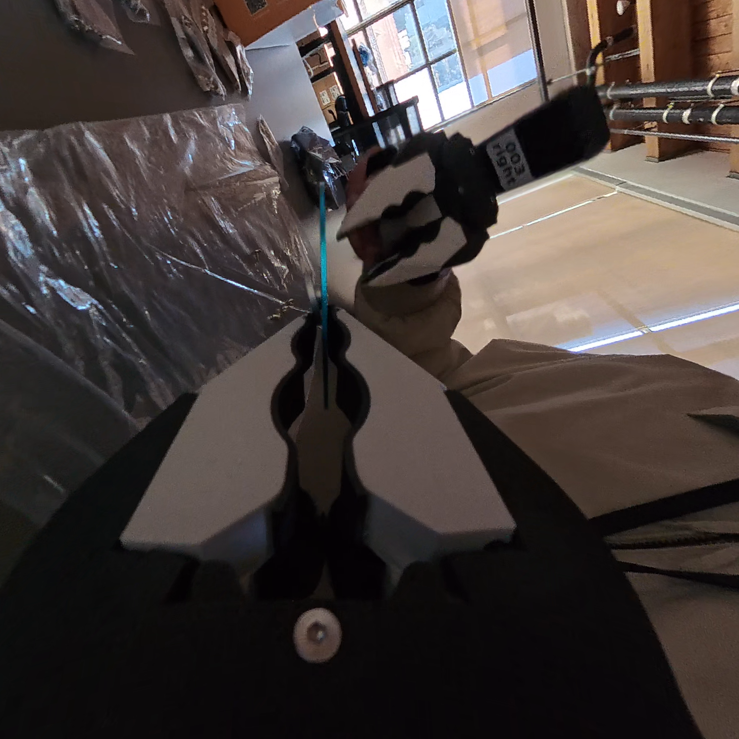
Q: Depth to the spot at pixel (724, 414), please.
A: 332 mm
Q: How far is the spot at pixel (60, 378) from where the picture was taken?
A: 105 mm
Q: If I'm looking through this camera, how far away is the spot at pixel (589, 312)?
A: 2910 mm
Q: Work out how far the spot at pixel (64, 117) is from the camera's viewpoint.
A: 130 mm
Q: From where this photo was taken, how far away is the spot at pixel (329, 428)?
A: 294 mm
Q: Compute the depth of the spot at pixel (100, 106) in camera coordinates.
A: 148 mm
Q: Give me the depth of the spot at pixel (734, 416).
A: 328 mm
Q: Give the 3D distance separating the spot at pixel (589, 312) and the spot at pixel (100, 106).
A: 3185 mm
